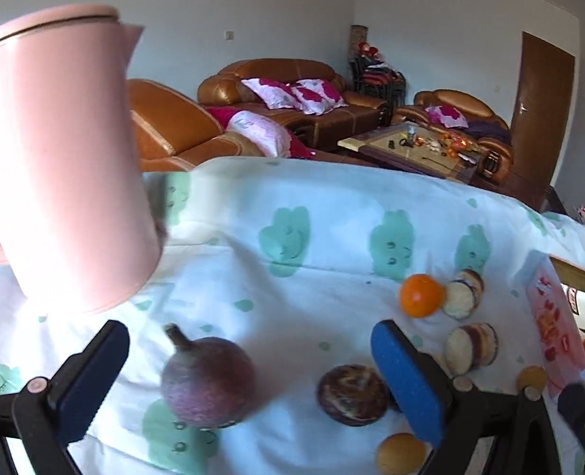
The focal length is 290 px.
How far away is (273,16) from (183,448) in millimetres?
3424

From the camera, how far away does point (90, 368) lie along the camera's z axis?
0.065 meters

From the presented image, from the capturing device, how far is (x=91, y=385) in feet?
0.206

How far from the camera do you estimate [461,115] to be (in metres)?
2.894

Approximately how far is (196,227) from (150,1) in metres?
2.346

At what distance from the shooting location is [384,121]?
3.335 m

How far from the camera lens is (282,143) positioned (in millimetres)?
1241

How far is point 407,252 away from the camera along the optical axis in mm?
252

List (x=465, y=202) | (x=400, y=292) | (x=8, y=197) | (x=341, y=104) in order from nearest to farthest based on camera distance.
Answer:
(x=8, y=197), (x=400, y=292), (x=465, y=202), (x=341, y=104)

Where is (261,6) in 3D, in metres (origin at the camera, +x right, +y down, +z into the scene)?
(-0.206, -2.370, 2.293)

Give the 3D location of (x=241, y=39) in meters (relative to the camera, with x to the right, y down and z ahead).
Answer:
(-0.414, -1.914, 2.320)

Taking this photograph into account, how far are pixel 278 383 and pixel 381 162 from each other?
150.8 cm

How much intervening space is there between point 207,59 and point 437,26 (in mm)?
3293

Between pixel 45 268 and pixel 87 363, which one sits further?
pixel 45 268

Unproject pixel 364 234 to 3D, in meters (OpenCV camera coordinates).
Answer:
(0.064, -0.003, 0.250)

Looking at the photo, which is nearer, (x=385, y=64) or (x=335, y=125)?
(x=335, y=125)

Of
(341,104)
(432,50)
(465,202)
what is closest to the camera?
(465,202)

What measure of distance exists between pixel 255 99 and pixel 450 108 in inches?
96.44

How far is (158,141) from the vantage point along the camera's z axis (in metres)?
0.865

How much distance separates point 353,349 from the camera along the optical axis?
0.185 m

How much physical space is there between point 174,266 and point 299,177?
0.447 feet

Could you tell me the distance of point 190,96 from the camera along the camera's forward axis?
2.196m

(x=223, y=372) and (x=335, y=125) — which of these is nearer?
(x=223, y=372)
